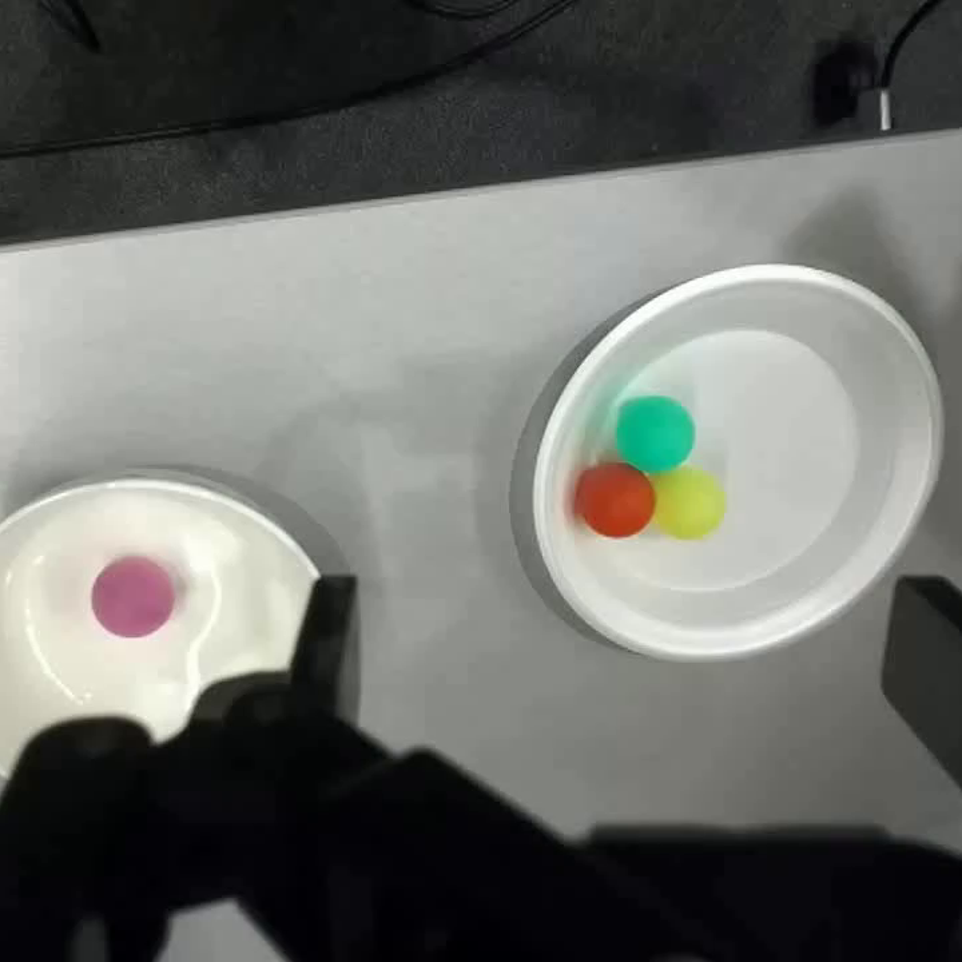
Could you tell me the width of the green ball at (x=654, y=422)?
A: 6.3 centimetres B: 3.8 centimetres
B

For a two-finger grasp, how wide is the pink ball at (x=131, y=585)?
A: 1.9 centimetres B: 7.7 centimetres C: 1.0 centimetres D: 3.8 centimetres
D

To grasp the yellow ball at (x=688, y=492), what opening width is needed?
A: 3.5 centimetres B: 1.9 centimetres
A

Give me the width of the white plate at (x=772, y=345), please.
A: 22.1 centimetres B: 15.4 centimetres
A

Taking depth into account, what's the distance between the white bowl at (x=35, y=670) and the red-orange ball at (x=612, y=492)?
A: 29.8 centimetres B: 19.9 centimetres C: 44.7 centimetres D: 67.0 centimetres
A

